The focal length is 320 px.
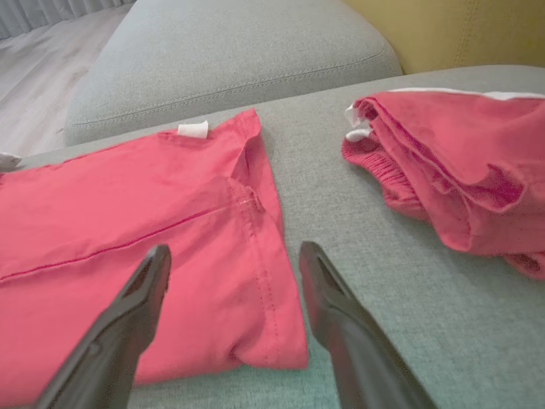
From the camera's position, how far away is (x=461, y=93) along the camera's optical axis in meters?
0.235

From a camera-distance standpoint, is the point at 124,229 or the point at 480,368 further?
the point at 124,229

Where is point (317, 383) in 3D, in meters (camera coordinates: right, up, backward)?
(0.019, -0.076, -0.133)

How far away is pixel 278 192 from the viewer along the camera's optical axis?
218 mm

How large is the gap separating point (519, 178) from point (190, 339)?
144 mm

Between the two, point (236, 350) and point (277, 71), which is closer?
point (236, 350)

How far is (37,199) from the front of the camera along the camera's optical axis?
0.232 meters

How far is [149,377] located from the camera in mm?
129

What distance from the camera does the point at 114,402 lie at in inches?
2.32

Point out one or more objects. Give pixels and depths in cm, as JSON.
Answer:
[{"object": "shirt", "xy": [74, 241], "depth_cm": 18.4}, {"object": "crumpled red garment", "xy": [503, 162], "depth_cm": 13.3}]

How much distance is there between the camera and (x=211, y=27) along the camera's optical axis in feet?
1.892

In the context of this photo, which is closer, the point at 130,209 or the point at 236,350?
the point at 236,350

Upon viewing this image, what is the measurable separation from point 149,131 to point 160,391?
26.9 cm

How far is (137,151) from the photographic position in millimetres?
259

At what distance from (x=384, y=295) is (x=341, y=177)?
0.090 m

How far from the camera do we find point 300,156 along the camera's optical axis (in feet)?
0.814

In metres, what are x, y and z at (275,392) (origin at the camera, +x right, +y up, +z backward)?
(0.001, -0.079, -0.131)

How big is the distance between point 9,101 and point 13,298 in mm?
2002
